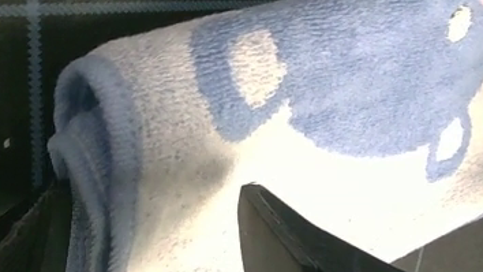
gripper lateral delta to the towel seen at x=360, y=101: 70 millimeters right
